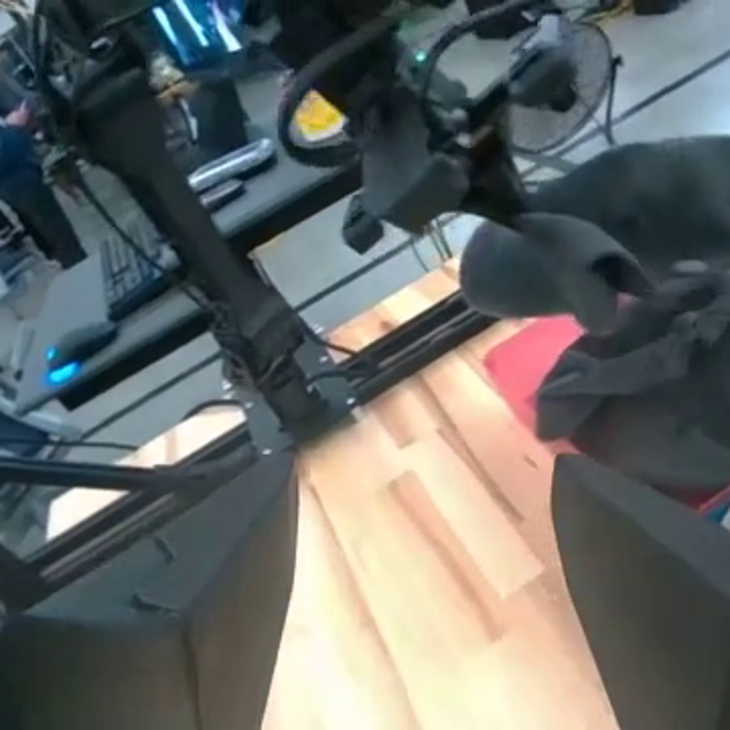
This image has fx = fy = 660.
Gripper yanks the grey hat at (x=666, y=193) sideways, camera view: which way does it go, right or left?
a) right
b) left
-> b
To put the grey hat at the image centre by turning the camera, should the camera turn right or left?
a) left
b) right
-> b
